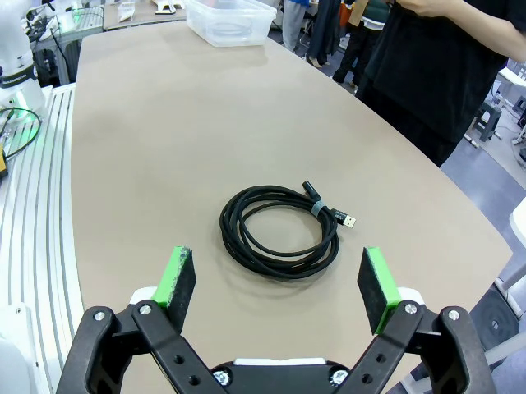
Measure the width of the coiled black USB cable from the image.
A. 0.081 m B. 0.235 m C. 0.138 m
C
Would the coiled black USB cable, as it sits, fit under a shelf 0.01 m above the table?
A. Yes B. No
B
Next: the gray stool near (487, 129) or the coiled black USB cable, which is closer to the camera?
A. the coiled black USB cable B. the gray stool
A
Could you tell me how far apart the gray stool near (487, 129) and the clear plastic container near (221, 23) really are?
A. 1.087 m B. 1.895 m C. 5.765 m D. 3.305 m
D
